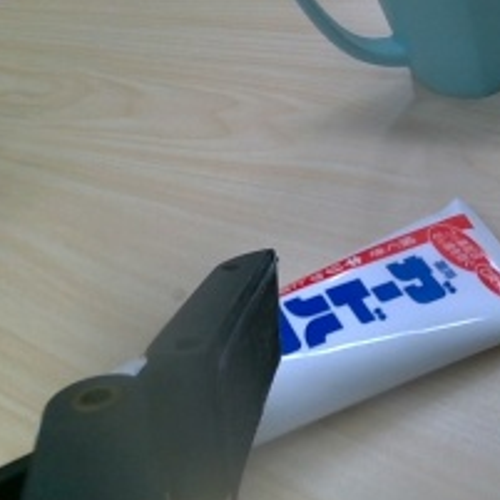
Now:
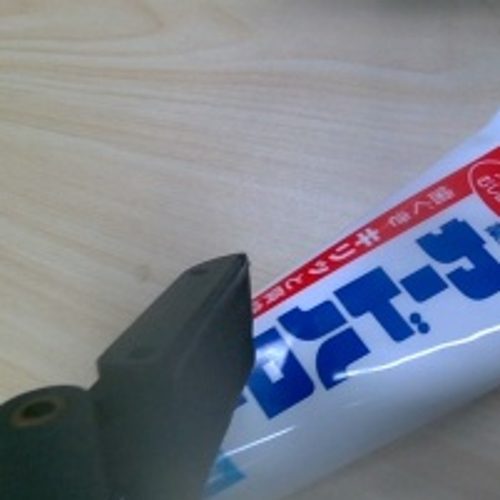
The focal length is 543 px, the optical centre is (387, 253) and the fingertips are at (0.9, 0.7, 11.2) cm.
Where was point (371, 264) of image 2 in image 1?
[352, 276]
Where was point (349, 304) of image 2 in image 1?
[334, 299]
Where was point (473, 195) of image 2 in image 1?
[429, 243]
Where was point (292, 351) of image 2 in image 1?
[289, 323]
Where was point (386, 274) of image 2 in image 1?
[362, 283]
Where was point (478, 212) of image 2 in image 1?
[430, 253]
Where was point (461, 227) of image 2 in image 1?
[417, 261]
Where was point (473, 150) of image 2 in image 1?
[433, 219]
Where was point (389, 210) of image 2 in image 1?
[370, 247]
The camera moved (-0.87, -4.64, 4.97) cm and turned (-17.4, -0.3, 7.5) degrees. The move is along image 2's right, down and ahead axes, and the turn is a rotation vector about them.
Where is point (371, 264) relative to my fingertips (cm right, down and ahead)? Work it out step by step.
Same point in image 1: (352, 276)
Lens distortion: small
With the camera's turn undone = (352, 276) rotated by (17.4, 0.3, -7.5) degrees = (346, 113)
Disparity in y = 113 - 264 = -151 px
Pixels from centre = 113 - 253 = -140 px
Depth = (focal length * move down - pixels from centre * move ahead) / disparity = (543 * (-4.64) - (-140) * 4.97) / (-151) = (-2519.52 - (-695.8)) / (-151) = -1823.72 / (-151) = 12.1 cm
Right of the camera = (x - centre x) * depth / focal length = (371 - 387) * 12.1 / 543 = -0.4 cm
Down from the camera = (y - centre y) * depth / focal length = (264 - 253) * 12.1 / 543 = 0.2 cm
Offset = (right, down, depth) - fingertips = (-0.4, 0.2, 12.1) - (0.9, 0.7, 11.2) = (-1.3, -0.5, 0.9) cm
Between the fingers? maybe
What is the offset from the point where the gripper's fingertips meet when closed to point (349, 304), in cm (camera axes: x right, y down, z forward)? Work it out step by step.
Same point in image 1: (334, 299)
Lens distortion: small
With the camera's turn undone = (334, 299) rotated by (17.4, 0.3, -7.5) degrees = (331, 139)
Disparity in y = 139 - 304 = -165 px
Pixels from centre = 139 - 253 = -114 px
Depth = (focal length * move down - pixels from centre * move ahead) / disparity = (543 * (-4.64) - (-114) * 4.97) / (-165) = (-2519.52 - (-566.58)) / (-165) = -1952.94 / (-165) = 11.8 cm
Right of the camera = (x - centre x) * depth / focal length = (349 - 387) * 11.8 / 543 = -0.8 cm
Down from the camera = (y - centre y) * depth / focal length = (304 - 253) * 11.8 / 543 = 1.1 cm
Offset = (right, down, depth) - fingertips = (-0.8, 1.1, 11.8) - (0.9, 0.7, 11.2) = (-1.7, 0.4, 0.6) cm
Between the fingers? yes
